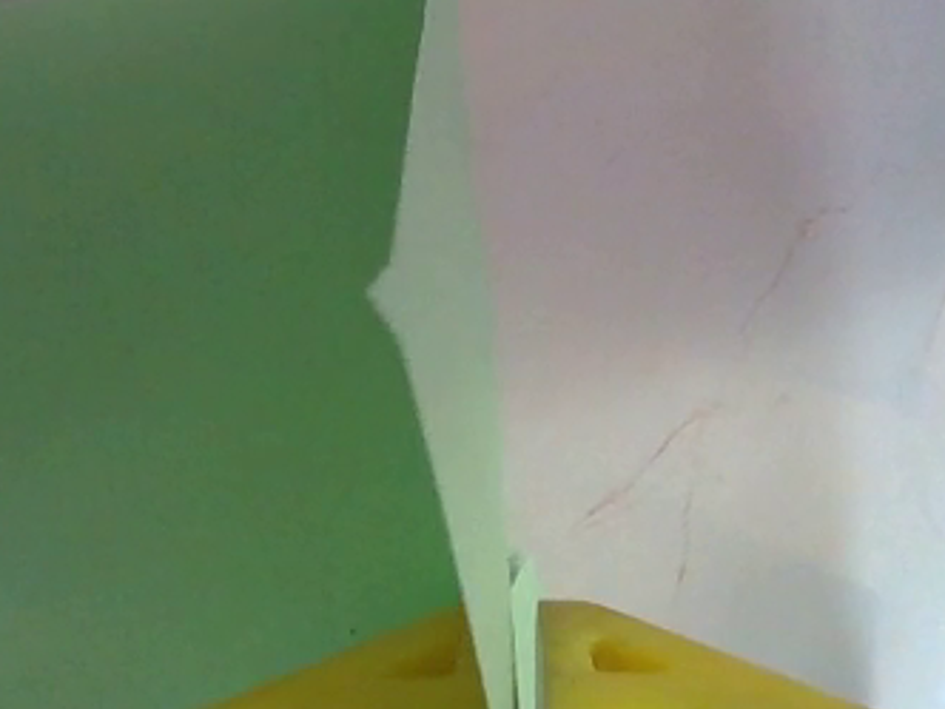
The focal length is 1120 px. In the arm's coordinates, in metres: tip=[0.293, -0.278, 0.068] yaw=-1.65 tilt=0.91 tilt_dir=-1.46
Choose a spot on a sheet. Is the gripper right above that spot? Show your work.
Sheet: at (21, 385)
Where the gripper would land: (174, 481)
Offset right in the picture ≈ -0.014 m
Offset up in the picture ≈ 0.017 m
Picture right, in the arm's axes = (cos(yaw), sin(yaw)) = (cos(-1.65), sin(-1.65)) = (-0.079, -0.997)
Picture up, in the arm's axes = (-sin(yaw), cos(yaw)) = (0.997, -0.079)
Move = offset right × picture right + offset up × picture up = -0.014 × (-0.079, -0.997) + 0.017 × (0.997, -0.079) = (0.018, 0.013) m
Target = tip + move = (0.293, -0.278) + (0.018, 0.013) = (0.311, -0.265) m
Length of the move = √(0.018² + 0.013²) = 0.022 m
Lined up (within 0.02 m)? 0.022 ≥ 0.02, so no
